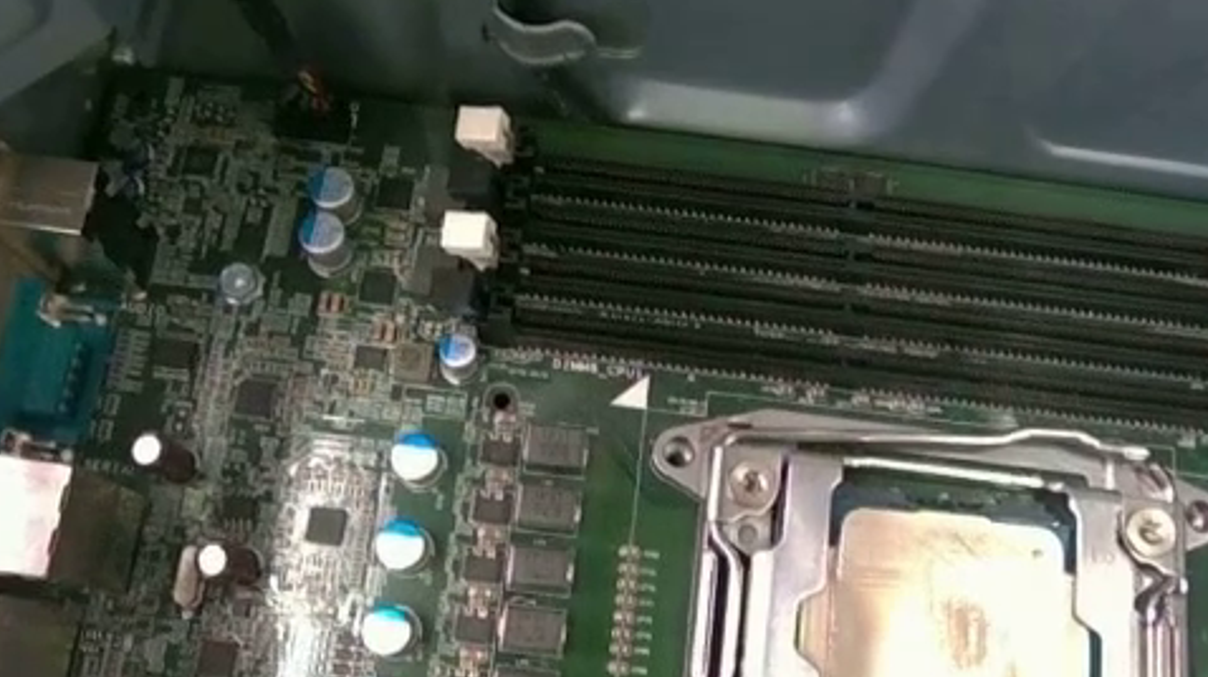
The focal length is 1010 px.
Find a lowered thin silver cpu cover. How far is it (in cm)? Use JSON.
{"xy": [936, 673], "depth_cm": 16.2}
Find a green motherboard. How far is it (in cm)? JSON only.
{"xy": [294, 390], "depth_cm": 17.7}
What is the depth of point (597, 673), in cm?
16.8
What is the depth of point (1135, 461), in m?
0.177
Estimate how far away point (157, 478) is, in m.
0.173
